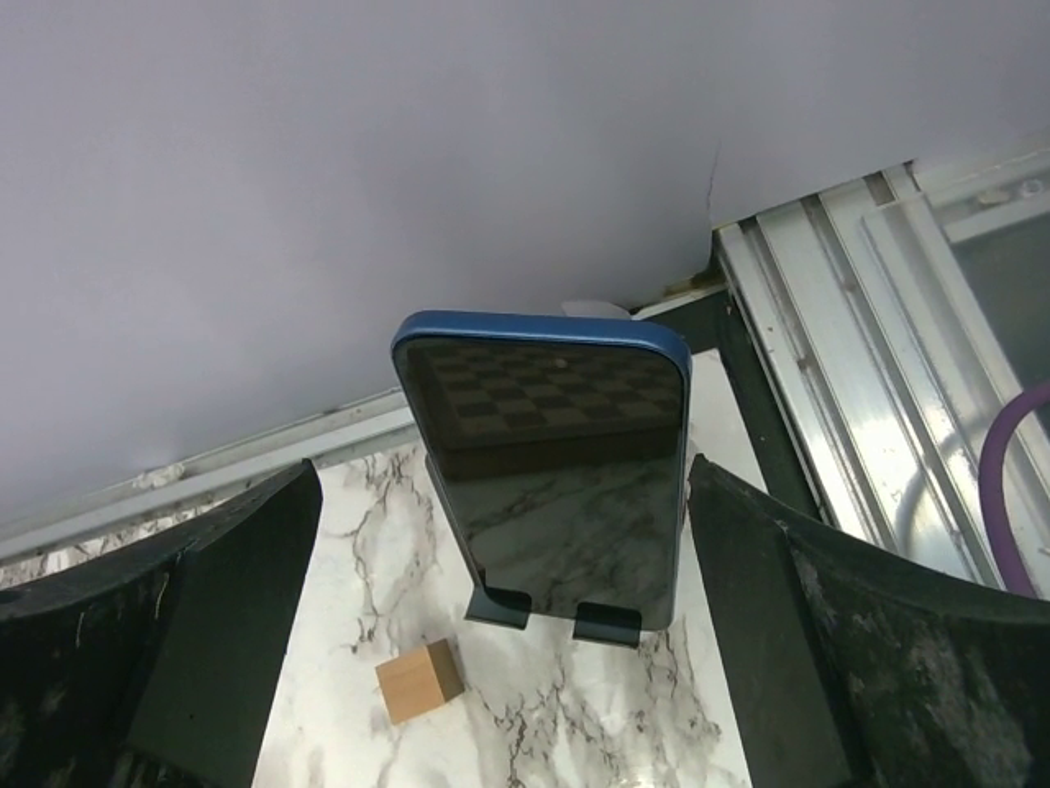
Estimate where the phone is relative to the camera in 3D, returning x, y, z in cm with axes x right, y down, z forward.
(0.7, 0.3, 15.4)
